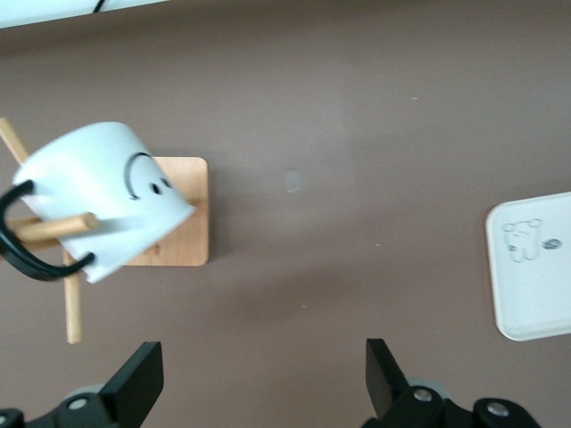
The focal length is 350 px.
In the wrist camera image, pointing straight at the black loop handle requires the gripper to move up.
The left/right gap between the gripper fingers and the cup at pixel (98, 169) measures 4.6 inches left.
With respect to the gripper tips, the lateral displacement of the black loop handle is 5.7 inches left.
The forward offset of the cup from the gripper's fingertips along the gripper's axis is 2.9 inches.
Only counting the approach direction, the black loop handle is forward of the fingertip plane by 1.3 inches.
